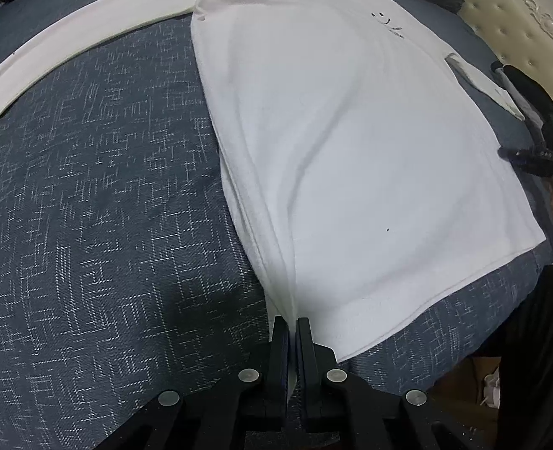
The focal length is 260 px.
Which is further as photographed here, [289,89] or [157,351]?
[289,89]

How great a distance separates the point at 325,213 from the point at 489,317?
192 mm

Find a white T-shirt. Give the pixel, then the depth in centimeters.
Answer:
(351, 158), 19.1 centimeters

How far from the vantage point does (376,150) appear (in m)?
0.202

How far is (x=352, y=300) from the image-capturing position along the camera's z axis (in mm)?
154

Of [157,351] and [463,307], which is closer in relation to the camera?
[157,351]

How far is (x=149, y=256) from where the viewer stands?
12.5cm

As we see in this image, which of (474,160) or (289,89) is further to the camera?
(474,160)

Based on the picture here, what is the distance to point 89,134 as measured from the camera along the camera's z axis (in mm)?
138

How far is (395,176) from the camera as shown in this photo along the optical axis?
7.75 inches

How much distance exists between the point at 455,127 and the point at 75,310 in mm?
419

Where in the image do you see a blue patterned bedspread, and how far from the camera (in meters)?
(91, 203), 0.125 meters

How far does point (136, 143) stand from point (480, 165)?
1.220 ft

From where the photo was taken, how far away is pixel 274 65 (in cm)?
21.1

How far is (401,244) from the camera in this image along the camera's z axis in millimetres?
176

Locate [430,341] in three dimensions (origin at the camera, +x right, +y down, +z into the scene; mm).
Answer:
(110, 80, 148)

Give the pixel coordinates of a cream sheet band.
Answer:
(57,53)

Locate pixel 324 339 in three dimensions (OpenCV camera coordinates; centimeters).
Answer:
(2.7, 6.5, 13.6)

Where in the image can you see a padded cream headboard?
(540, 40)

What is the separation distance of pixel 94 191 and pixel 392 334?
0.211 metres

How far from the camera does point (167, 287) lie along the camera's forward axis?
122 millimetres
